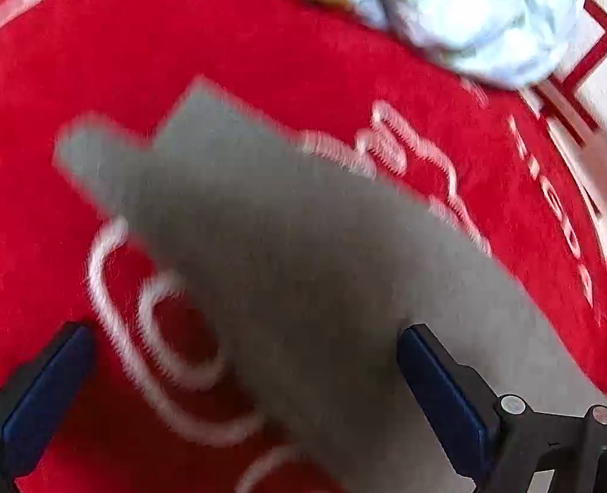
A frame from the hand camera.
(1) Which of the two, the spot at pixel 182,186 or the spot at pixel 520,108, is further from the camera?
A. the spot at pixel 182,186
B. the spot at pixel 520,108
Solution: B
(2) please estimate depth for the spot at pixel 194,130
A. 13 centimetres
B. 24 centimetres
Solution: A
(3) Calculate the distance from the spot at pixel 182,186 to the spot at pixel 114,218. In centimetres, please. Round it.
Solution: 3 centimetres
